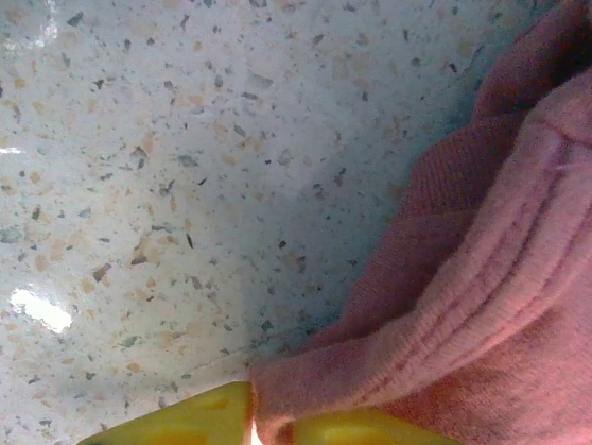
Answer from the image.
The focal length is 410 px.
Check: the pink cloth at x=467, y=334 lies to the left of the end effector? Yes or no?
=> no
